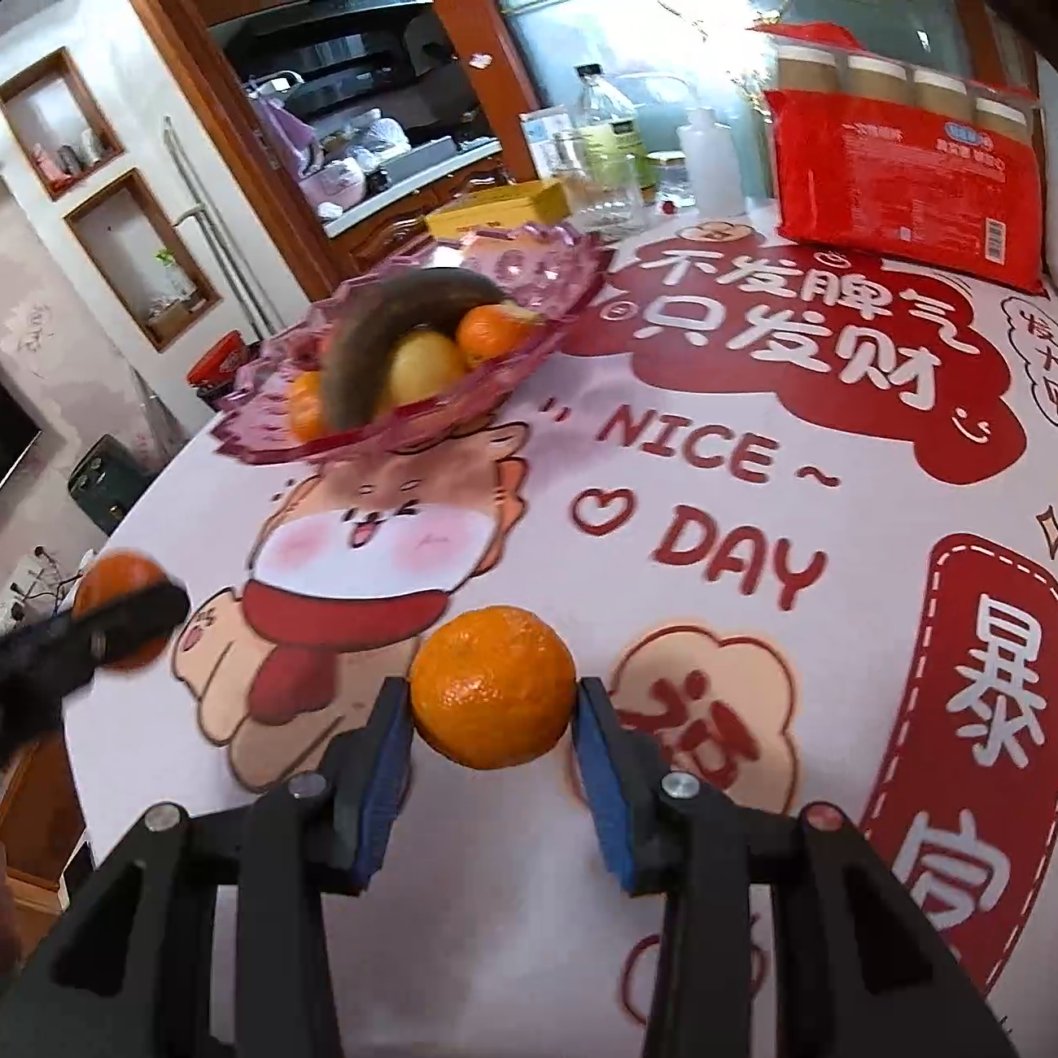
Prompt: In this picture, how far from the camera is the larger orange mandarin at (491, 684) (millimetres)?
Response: 103 mm

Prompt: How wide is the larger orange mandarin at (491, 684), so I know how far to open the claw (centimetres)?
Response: 3.8 cm

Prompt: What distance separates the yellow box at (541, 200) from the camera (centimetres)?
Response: 47.8 cm

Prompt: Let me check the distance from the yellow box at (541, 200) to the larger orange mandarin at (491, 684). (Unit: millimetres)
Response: 592 mm

